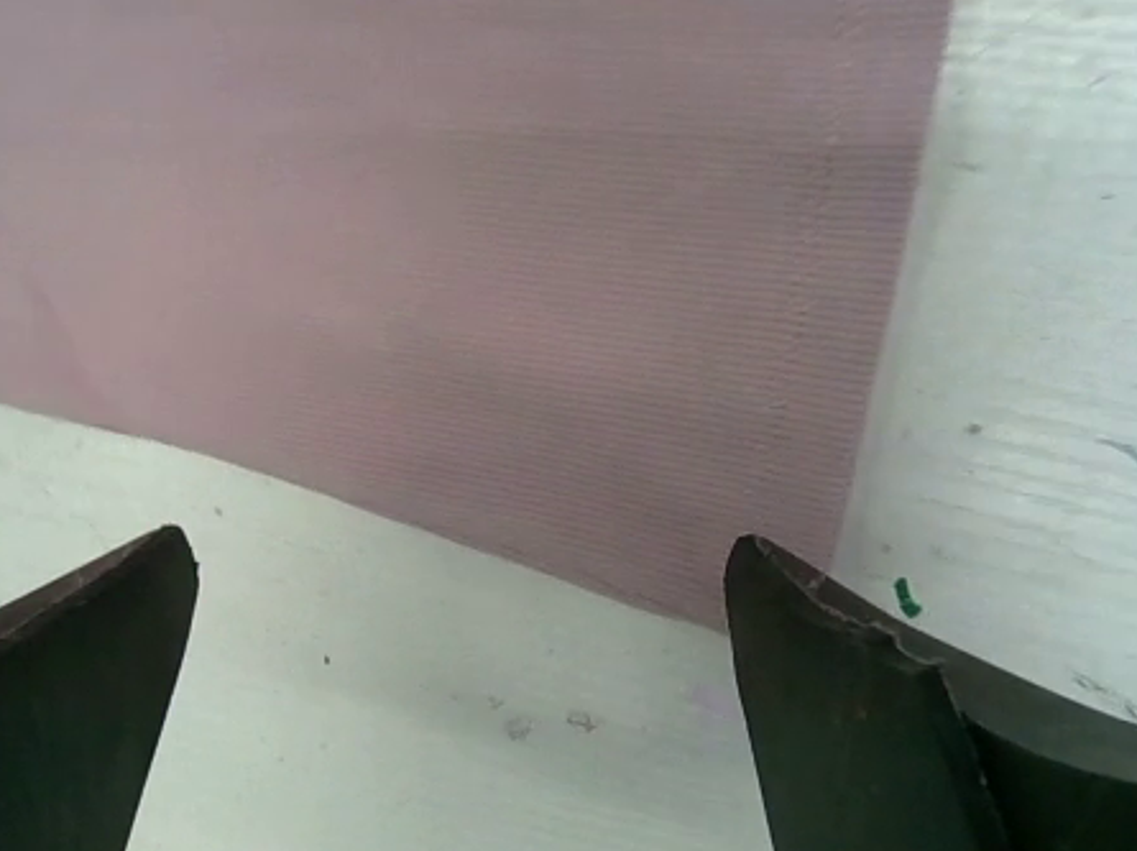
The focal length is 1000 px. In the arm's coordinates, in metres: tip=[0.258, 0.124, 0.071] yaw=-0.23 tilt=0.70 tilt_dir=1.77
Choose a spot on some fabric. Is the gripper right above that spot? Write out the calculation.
Fabric: pixel (433, 172)
Going straight down, the gripper lands at: (565, 460)
Error right in the picture ≈ -0.027 m
Error up in the picture ≈ 0.056 m
Picture right, in the arm's axes = (cos(yaw), sin(yaw)) = (cos(-0.23), sin(-0.23)) = (0.974, -0.228)
Picture up, in the arm's axes = (-sin(yaw), cos(yaw)) = (0.228, 0.974)
Move = error right * picture right + error up * picture up = -0.027 * (0.974, -0.228) + 0.056 * (0.228, 0.974) = (-0.014, 0.061) m
Goal = tip + move = (0.258, 0.124) + (-0.014, 0.061) = (0.244, 0.185) m
Length of the move = sqrt((-0.014)^2 + 0.061^2) = 0.063 m
Lined up (within 0.02 m)? 0.063 >= 0.02, so no
